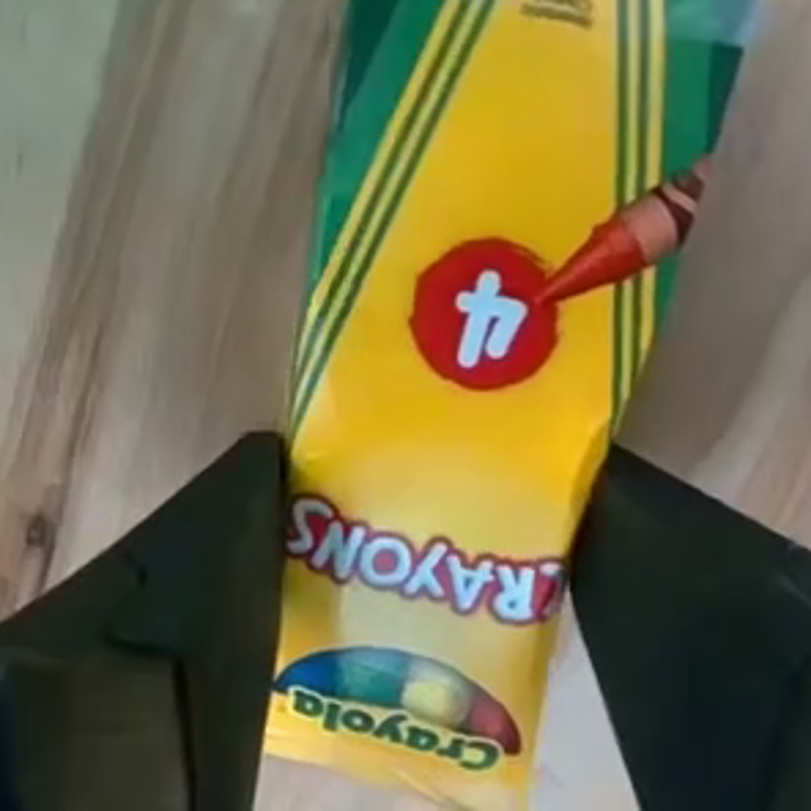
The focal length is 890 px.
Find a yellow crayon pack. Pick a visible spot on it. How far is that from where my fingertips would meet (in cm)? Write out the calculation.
Where the fingertips would meet: at (417, 480), depth: about 11.0 cm
Yellow crayon pack: at (538, 61), depth: about 8.1 cm
Ahead = object depth - fingertip depth = 8.1 - 11.0 = -2.9 cm
Right of the fingertips: about 0.8 cm
Down from the fingertips: about -4.3 cm
Total distance = sqrt(ahead^2 + right^2 + down^2) = sqrt((-2.9)^2 + 0.8^2 + (-4.3)^2) = 5.2 cm
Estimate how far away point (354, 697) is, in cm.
9.7
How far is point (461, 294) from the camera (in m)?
0.086
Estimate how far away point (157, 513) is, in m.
0.081
